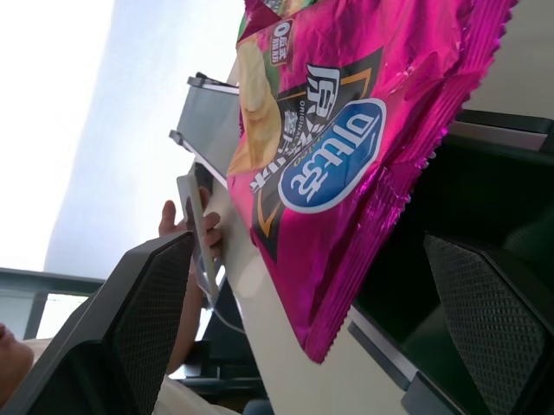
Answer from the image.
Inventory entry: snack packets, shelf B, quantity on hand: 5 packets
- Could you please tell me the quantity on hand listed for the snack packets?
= 5 packets
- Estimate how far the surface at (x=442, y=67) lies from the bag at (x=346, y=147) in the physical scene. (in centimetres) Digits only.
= 3.5
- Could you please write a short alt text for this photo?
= A shiny pink snack packet is seen between two black gripper fingers, with a person holding a device in the background.
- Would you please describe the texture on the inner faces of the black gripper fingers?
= A fine mesh-like texture
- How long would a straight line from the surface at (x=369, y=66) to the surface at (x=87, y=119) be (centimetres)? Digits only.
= 84.3
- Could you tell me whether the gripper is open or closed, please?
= It is open.
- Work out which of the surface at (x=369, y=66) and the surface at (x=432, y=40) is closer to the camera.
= surface at (x=432, y=40)
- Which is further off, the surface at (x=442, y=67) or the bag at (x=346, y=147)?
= bag at (x=346, y=147)
